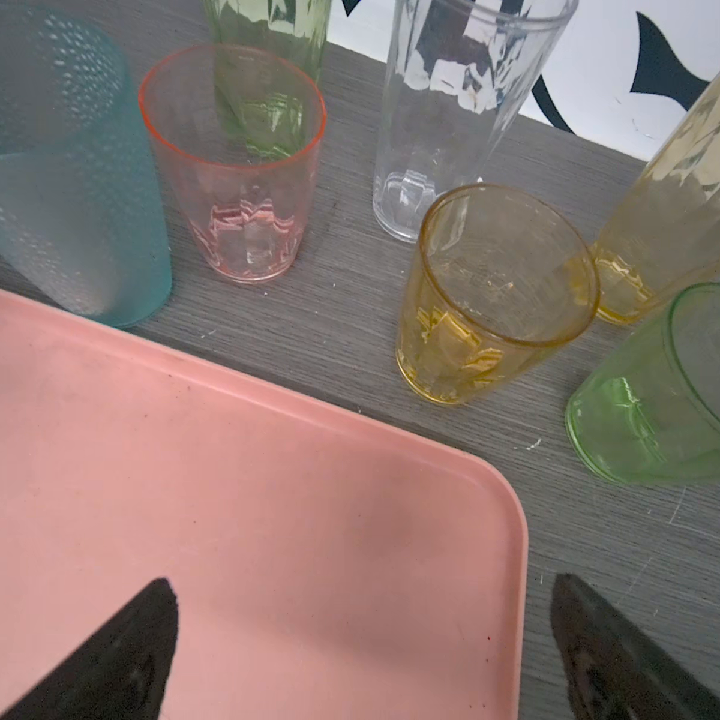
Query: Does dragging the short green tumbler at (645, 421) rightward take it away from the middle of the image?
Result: yes
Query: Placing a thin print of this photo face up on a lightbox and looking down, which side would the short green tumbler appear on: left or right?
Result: right
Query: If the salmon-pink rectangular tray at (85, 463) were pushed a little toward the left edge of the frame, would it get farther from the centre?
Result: yes
